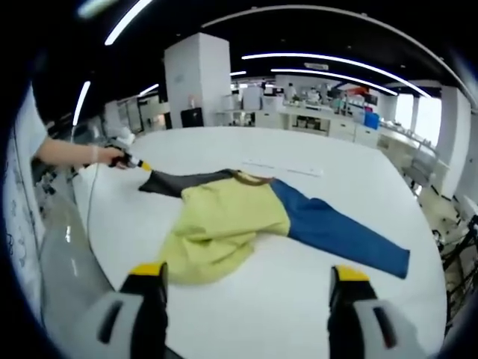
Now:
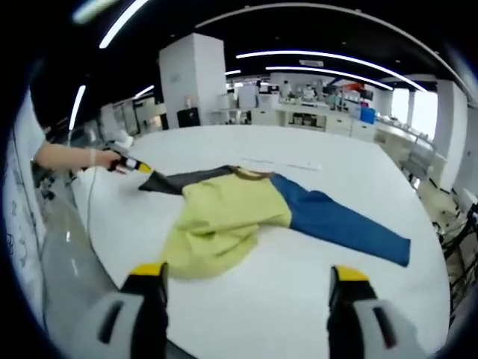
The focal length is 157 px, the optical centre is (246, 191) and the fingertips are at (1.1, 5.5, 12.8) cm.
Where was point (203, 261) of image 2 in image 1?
[199, 268]
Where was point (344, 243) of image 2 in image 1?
[343, 254]
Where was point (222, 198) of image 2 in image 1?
[220, 203]
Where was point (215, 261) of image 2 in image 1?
[212, 268]
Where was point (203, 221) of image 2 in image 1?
[200, 228]
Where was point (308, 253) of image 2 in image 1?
[306, 263]
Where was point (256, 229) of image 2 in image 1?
[254, 237]
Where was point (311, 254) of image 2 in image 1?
[309, 264]
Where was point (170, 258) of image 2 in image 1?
[169, 260]
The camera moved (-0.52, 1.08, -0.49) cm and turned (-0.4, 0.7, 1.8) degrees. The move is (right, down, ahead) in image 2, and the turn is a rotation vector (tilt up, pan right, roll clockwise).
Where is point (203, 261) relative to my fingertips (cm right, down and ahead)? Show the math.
Same point in image 1: (199, 268)
Lens distortion: too large to triangulate
Depth ~ 22.8 cm
Right of the camera ~ -6.9 cm
Down from the camera ~ 11.2 cm
From the fingertips = (right, down, depth) - fingertips = (-6.9, 11.2, 22.8) - (1.1, 5.5, 12.8) = (-8.0, 5.7, 10.0) cm
Would closing now pinch that exact spot? no
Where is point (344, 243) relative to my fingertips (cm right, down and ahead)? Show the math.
Same point in image 1: (343, 254)
Lens distortion: too large to triangulate
Depth ~ 25.6 cm
Right of the camera ~ 19.5 cm
Down from the camera ~ 10.3 cm
From the fingertips = (right, down, depth) - fingertips = (19.5, 10.3, 25.6) - (1.1, 5.5, 12.8) = (18.4, 4.8, 12.8) cm
Would closing now pinch that exact spot? no
